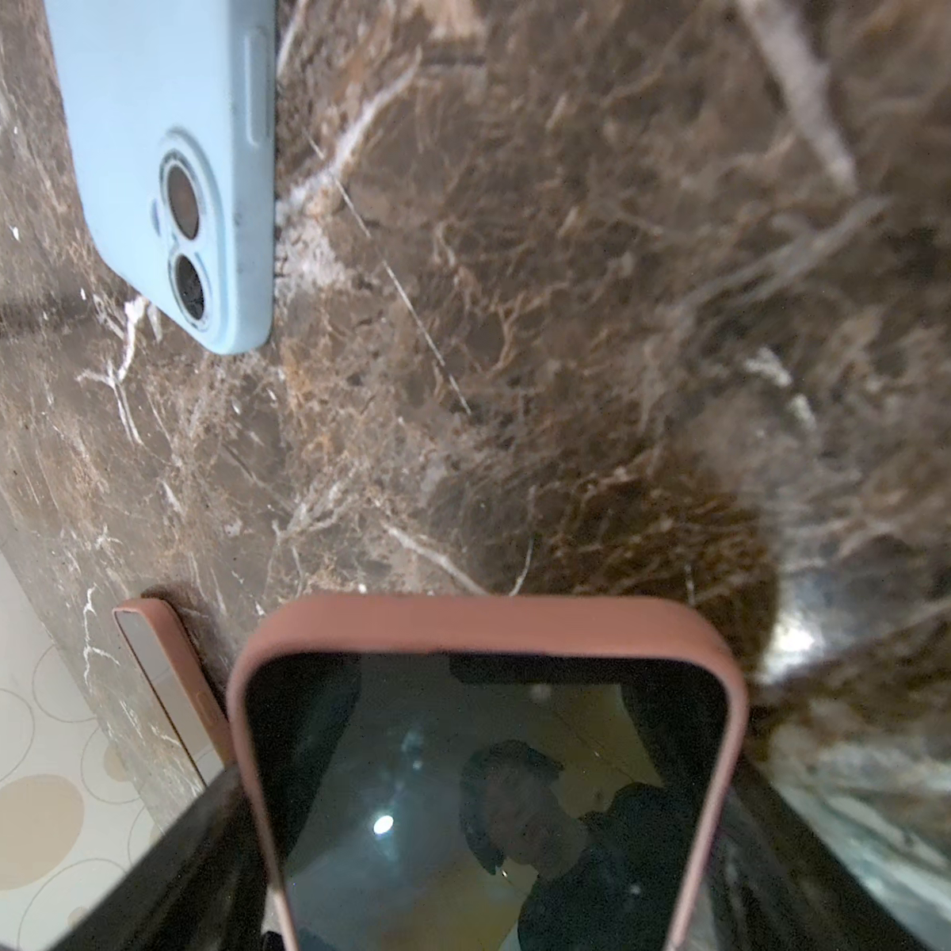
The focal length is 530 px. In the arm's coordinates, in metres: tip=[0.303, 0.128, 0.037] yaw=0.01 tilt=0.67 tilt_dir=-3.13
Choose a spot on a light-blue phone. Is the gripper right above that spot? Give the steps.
Light-blue phone: at (164, 67)
Going straight down, the gripper lands at: (483, 774)
Error right in the image ≈ -0.091 m
Error up in the image ≈ 0.107 m
Image right, in the arm's axes = (cos(yaw), sin(yaw)) = (cos(0.01), sin(0.01)) = (1.000, 0.010)
Image up, in the arm's axes = (-sin(yaw), cos(yaw)) = (-0.010, 1.000)
Move = error right × image right + error up × image up = -0.091 × (1.000, 0.010) + 0.107 × (-0.010, 1.000) = (-0.092, 0.106) m
Target = tip + move = (0.303, 0.128) + (-0.092, 0.106) = (0.211, 0.234) m
Length of the move = √((-0.092)² + 0.106²) = 0.140 m
Lined up (within 0.02 m)? 0.140 ≥ 0.02, so no
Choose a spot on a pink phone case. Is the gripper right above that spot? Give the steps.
Pink phone case: at (327, 622)
Going straight down, the gripper lands at: (483, 774)
Error right in the image ≈ -0.014 m
Error up in the image ≈ 0.038 m
Image right, in the arm's axes = (cos(yaw), sin(yaw)) = (cos(0.01), sin(0.01)) = (1.000, 0.010)
Image up, in the arm's axes = (-sin(yaw), cos(yaw)) = (-0.010, 1.000)
Move = error right × image right + error up × image up = -0.014 × (1.000, 0.010) + 0.038 × (-0.010, 1.000) = (-0.014, 0.038) m
Target = tip + move = (0.303, 0.128) + (-0.014, 0.038) = (0.289, 0.166) m
Length of the move = √((-0.014)² + 0.038²) = 0.040 m
Lined up (within 0.02 m)? 0.040 ≥ 0.02, so no
